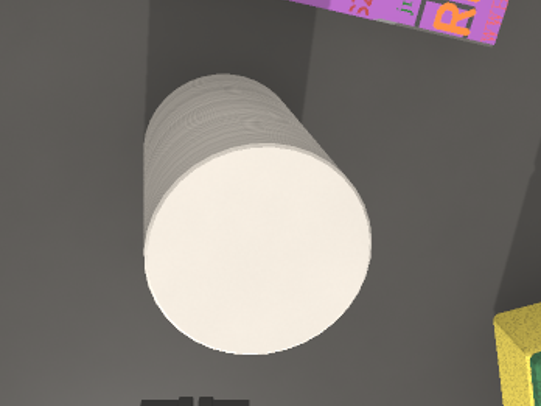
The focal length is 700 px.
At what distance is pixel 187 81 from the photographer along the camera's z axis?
0.25 m

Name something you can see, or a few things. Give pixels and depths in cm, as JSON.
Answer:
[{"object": "cylinder", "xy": [247, 220], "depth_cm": 17.1}]

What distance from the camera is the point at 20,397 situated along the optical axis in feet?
0.92

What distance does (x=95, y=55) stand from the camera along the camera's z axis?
0.777 feet

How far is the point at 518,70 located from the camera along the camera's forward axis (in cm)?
26.6

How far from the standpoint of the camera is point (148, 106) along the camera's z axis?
0.25 meters

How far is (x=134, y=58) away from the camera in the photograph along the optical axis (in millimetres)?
240

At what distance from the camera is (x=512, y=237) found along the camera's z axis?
29.2cm
